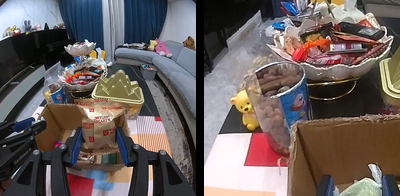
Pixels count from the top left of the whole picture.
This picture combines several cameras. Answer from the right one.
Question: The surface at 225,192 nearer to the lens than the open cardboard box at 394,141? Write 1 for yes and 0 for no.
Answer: 0

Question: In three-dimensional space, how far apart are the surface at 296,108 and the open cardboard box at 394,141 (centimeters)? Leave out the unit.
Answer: 15

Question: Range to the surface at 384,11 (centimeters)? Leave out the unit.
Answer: 162

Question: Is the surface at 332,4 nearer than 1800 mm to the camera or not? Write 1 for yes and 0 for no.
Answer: 1

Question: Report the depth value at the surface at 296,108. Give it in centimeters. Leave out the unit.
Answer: 31

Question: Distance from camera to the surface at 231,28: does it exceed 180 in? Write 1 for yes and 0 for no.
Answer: 0

